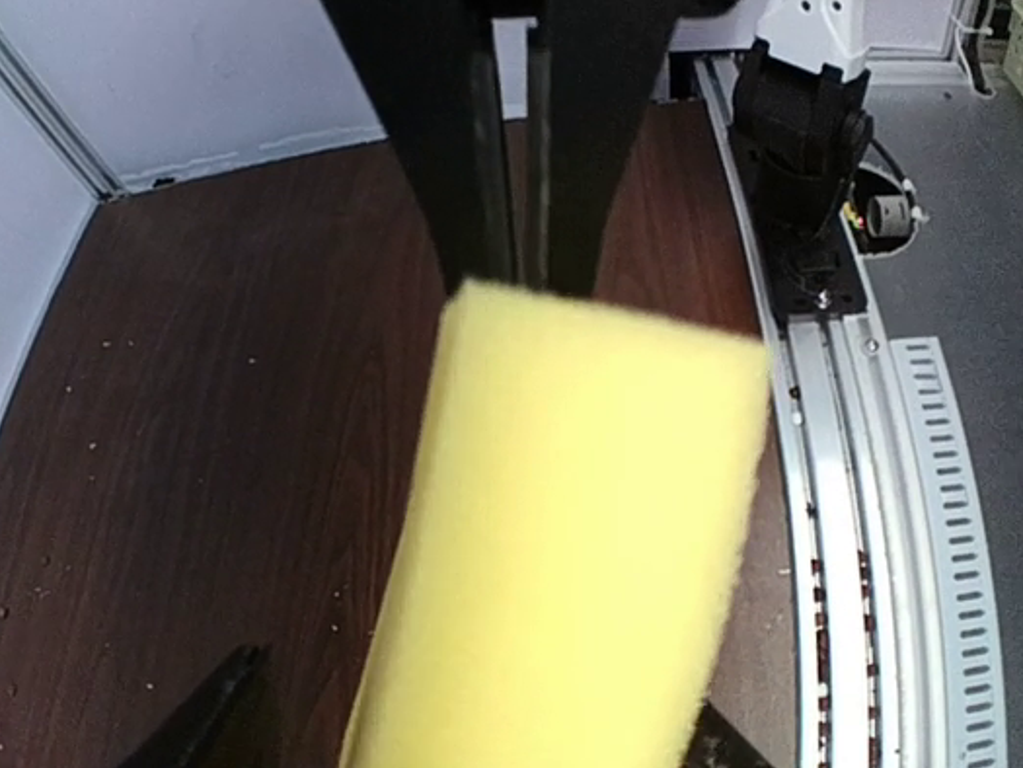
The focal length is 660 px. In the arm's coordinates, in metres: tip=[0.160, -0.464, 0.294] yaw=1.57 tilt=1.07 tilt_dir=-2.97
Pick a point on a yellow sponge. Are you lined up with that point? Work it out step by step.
Yellow sponge: at (579, 538)
Spot straight below the gripper: (594, 727)
Error right in the picture ≈ 0.026 m (measured in the arm's xy plane; from this camera angle, the point appears left of the landing spot)
Error up in the picture ≈ 0.006 m
Picture right, in the arm's axes = (cos(yaw), sin(yaw)) = (cos(1.57), sin(1.57)) = (0.001, 1.000)
Picture up, in the arm's axes = (-sin(yaw), cos(yaw)) = (-1.000, 0.001)
Move = error right * picture right + error up * picture up = 0.026 * (0.001, 1.000) + 0.006 * (-1.000, 0.001) = (-0.006, 0.026) m
New position = tip + move = (0.160, -0.464) + (-0.006, 0.026) = (0.154, -0.438) m
Length of the move = sqrt((-0.006)^2 + 0.026^2) = 0.027 m
Lined up (within 0.02 m)? 0.027 >= 0.02, so no
